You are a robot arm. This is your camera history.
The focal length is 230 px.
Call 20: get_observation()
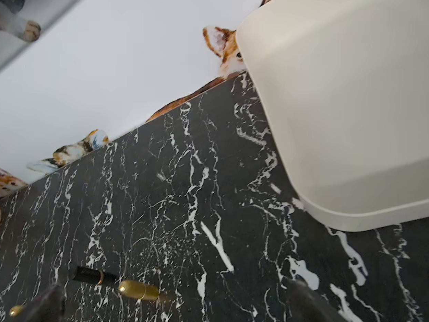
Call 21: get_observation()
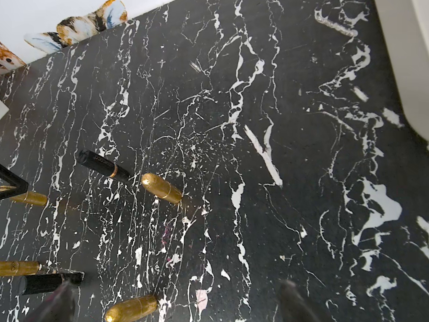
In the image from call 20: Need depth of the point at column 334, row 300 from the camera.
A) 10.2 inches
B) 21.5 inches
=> A
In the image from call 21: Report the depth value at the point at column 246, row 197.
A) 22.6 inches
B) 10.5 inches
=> B
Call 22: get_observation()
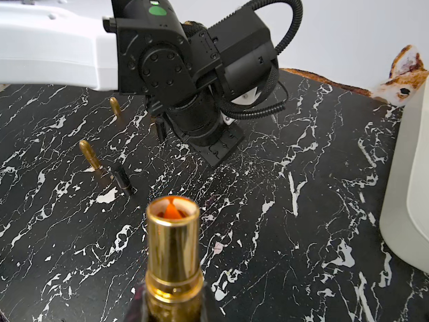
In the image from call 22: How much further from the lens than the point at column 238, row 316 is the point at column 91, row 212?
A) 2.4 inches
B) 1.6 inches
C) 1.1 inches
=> A
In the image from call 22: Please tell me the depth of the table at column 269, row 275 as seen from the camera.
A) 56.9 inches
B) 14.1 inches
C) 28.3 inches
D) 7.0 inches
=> B
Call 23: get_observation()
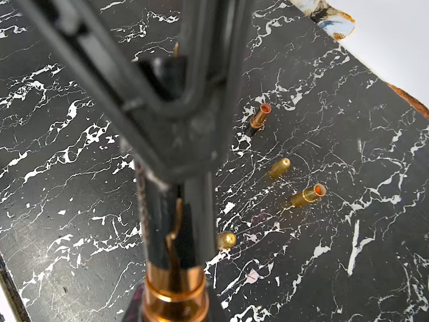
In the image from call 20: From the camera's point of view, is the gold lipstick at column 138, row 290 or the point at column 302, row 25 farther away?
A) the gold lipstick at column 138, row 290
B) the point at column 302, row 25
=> B
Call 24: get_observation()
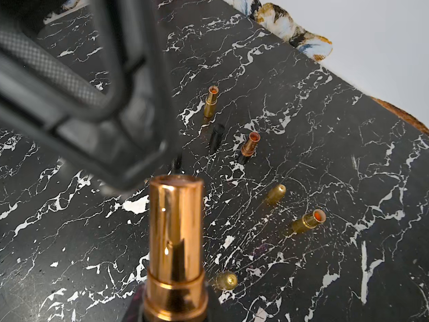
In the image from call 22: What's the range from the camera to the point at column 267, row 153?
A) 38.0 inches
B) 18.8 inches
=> B
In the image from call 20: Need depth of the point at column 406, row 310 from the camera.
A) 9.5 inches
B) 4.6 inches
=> A
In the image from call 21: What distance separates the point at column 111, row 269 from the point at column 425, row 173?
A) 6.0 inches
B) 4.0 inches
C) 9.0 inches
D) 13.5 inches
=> D
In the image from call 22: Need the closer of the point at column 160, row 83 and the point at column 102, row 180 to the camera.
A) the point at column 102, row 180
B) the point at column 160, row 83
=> B
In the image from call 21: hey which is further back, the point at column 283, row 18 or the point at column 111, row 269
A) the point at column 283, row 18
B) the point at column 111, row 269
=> A
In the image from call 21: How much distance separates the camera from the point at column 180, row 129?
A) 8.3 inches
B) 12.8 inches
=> B
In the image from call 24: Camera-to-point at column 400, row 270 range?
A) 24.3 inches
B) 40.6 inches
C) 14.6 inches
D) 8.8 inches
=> C
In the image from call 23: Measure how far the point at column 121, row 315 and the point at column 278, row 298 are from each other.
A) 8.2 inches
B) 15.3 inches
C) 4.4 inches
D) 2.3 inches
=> A
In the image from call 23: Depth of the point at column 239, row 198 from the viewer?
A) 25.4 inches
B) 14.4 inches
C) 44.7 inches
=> B
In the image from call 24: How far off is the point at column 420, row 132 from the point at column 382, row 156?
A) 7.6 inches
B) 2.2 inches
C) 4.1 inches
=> C
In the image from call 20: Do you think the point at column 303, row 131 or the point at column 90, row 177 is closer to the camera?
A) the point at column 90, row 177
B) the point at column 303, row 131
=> B
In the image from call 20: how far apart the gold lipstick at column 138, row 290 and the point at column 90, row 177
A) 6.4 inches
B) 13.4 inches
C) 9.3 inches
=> B
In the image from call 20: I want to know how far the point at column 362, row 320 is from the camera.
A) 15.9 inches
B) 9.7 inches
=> B
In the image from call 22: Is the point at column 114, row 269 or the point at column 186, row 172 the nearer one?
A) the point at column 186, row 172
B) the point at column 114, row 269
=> B
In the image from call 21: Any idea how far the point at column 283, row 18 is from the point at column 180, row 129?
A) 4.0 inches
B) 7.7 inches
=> B
